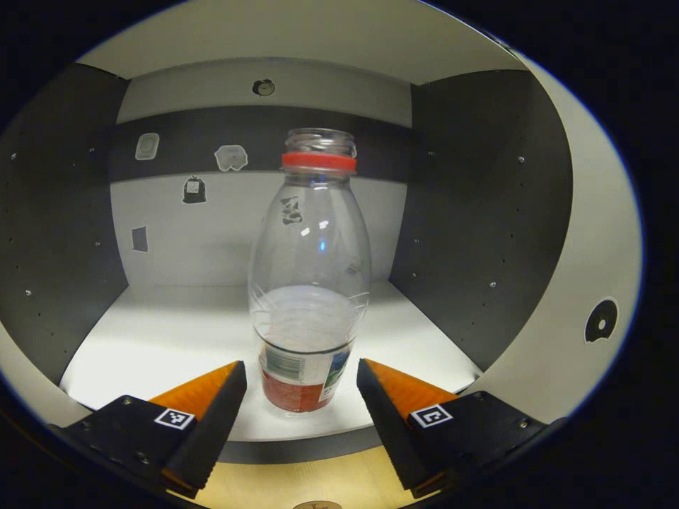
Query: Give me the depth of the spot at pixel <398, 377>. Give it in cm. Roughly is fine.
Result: It's 12 cm away.
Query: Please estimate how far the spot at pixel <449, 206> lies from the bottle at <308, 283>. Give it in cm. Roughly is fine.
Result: Looks like 27 cm.
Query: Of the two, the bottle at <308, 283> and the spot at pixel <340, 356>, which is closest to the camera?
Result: Looks like the bottle at <308, 283>.
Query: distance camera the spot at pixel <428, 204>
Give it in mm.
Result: Roughly 323 mm.
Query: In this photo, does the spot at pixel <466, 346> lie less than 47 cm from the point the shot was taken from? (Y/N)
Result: Y.
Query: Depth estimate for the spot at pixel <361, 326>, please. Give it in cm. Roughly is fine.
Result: Estimated at 29 cm.
